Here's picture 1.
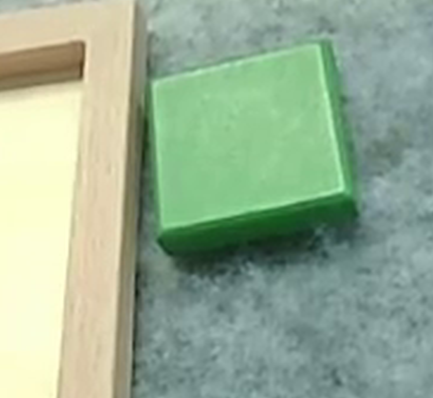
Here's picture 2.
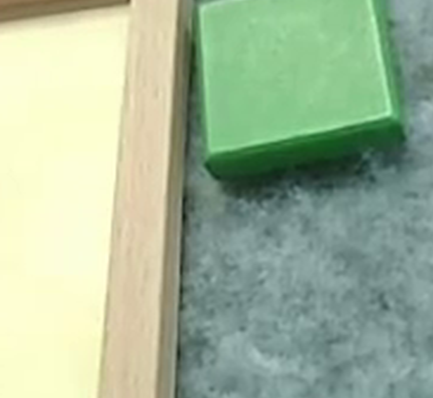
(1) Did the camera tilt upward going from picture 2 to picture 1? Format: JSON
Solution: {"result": "yes"}
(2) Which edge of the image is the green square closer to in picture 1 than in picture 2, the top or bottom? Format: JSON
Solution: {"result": "bottom"}
